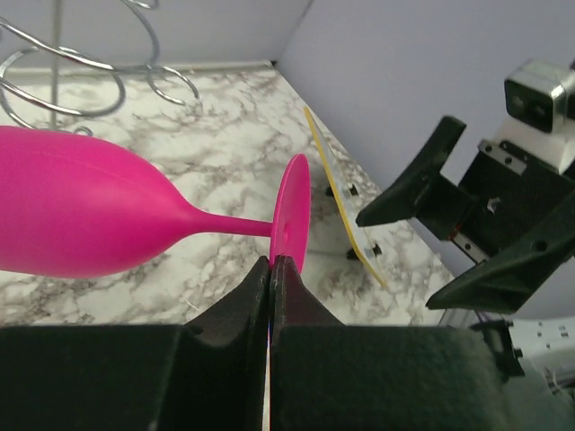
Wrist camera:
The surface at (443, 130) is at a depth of 30.2 centimeters.
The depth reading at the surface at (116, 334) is 3.3 centimeters.
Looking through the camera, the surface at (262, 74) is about 87.6 centimeters away.
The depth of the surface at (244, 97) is 78.0 centimeters.
